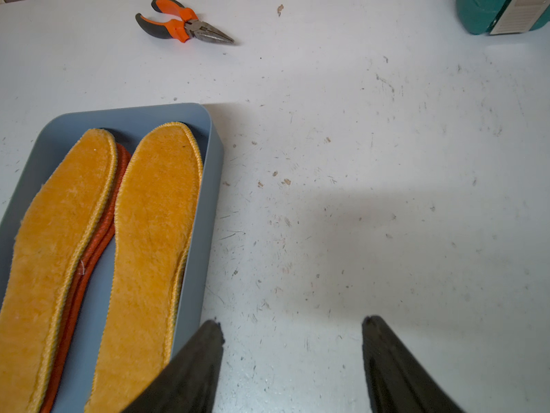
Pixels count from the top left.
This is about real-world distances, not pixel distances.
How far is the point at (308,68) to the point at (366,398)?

28.6 cm.

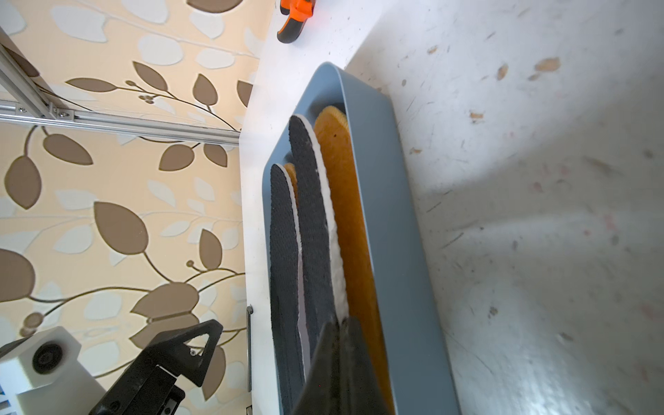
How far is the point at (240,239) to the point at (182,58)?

45.9 cm.

